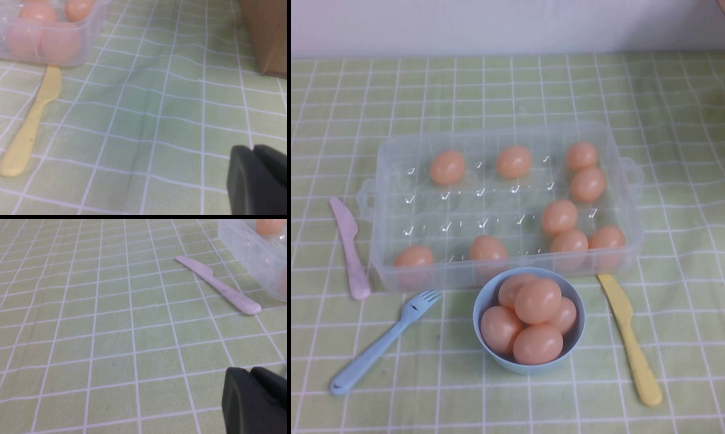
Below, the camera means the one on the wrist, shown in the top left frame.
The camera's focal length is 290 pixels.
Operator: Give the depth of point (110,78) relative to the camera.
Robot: Somewhere near 35.7 cm.
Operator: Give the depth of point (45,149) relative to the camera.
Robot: Somewhere near 27.0 cm.
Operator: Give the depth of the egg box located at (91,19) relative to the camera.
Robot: Somewhere near 34.0 cm.
